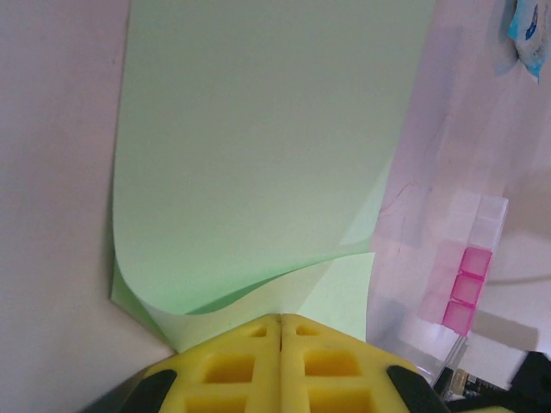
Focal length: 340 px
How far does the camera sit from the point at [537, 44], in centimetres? 29.4 cm
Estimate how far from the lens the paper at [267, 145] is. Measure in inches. 3.1 in
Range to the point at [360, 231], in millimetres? 127 mm
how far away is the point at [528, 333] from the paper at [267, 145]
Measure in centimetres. 69.5 cm
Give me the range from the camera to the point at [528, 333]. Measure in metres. 0.571 m
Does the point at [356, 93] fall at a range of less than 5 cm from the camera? no
